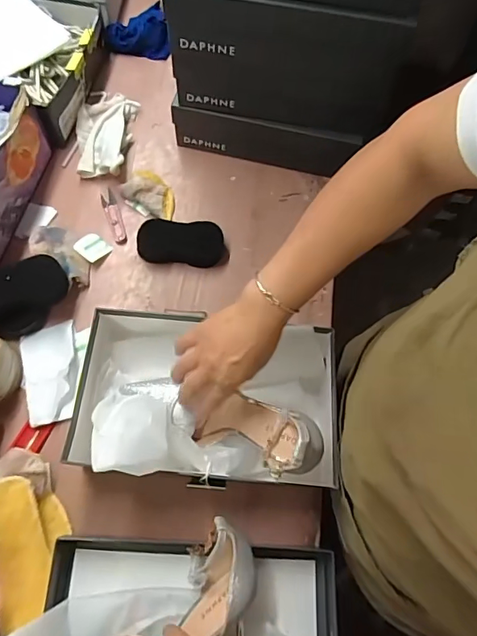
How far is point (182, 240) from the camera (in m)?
0.679
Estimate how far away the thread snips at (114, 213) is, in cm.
72.6
